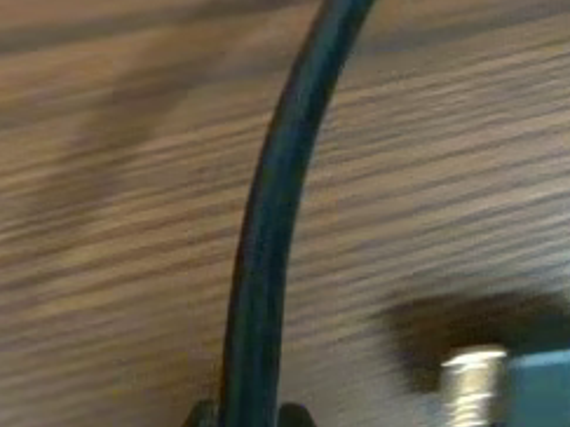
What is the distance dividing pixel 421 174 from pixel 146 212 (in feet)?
0.126

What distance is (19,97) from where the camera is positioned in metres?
0.099

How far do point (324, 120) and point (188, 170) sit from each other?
20 millimetres

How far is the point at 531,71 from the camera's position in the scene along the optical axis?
0.110 m

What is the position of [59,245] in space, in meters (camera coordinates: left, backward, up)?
(0.030, -0.100, -0.004)

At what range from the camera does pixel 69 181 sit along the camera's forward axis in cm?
10.0

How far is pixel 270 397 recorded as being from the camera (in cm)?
8.5

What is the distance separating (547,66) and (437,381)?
0.156 feet

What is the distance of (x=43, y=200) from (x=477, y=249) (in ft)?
0.197

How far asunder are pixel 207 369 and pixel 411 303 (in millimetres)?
29

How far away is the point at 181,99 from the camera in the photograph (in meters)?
0.102

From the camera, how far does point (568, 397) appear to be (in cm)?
10.5

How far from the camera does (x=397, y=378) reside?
107 millimetres

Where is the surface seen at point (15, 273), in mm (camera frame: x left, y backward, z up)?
(35, -99, -8)

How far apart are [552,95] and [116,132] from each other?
0.062 metres

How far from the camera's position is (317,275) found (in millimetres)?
105

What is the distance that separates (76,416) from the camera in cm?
10.0

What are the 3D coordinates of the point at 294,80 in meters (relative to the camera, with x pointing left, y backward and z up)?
(-0.001, -0.100, 0.018)
